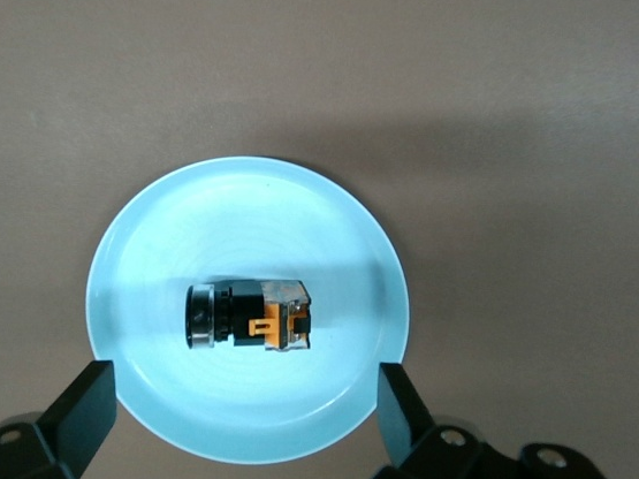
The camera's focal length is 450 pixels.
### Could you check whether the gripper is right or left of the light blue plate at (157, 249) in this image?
right

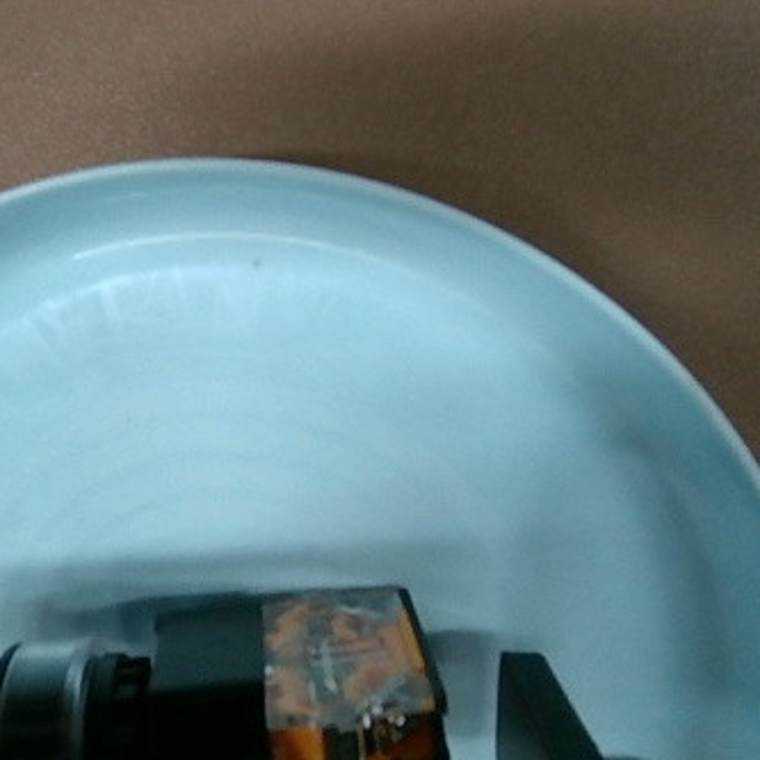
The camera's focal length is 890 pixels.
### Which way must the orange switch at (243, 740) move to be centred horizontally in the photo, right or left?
right

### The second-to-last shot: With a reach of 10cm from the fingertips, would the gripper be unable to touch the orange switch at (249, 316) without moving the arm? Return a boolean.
false

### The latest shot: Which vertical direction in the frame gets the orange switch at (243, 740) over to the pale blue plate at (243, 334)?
up

